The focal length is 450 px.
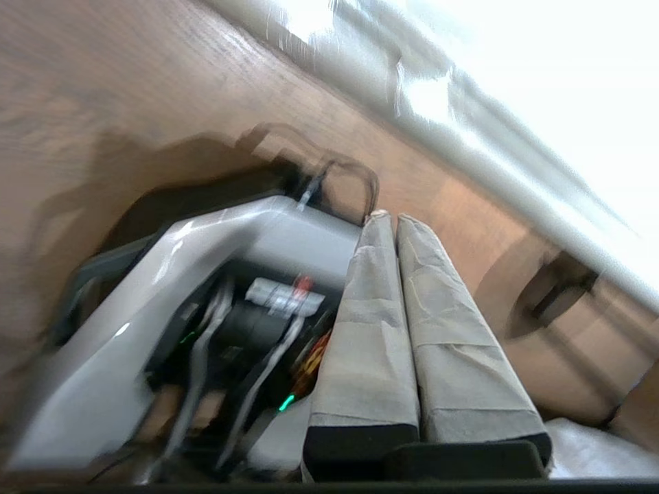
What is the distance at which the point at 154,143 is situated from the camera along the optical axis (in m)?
0.774

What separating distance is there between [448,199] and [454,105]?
0.852 meters

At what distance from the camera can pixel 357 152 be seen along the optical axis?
0.920 meters

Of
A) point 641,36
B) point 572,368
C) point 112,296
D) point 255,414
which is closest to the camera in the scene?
point 641,36

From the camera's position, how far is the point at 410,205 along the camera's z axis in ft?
3.400

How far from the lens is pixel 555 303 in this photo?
57.59 inches

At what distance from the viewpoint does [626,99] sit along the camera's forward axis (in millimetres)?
285

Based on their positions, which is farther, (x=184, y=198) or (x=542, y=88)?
(x=184, y=198)

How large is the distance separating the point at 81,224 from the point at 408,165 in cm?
65.0

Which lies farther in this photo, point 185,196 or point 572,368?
point 572,368

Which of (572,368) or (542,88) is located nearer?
(542,88)

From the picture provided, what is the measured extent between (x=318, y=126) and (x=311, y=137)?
25mm

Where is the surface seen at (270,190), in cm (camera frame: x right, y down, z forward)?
(-8.7, -8.4, 67.0)

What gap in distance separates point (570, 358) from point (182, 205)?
164.6 cm

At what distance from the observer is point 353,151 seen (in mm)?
916

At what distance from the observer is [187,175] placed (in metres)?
0.824

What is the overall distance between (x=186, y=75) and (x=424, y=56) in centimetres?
60.7

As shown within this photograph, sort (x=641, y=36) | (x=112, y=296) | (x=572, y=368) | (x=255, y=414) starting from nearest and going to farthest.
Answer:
(x=641, y=36) < (x=112, y=296) < (x=255, y=414) < (x=572, y=368)

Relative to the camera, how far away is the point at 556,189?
31.5cm

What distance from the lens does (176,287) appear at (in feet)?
2.133

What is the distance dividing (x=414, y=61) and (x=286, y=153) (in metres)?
0.659

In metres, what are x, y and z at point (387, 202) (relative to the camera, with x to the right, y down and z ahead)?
(0.132, -0.100, 1.003)

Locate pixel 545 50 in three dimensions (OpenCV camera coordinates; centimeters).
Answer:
(12.2, -11.1, 24.6)
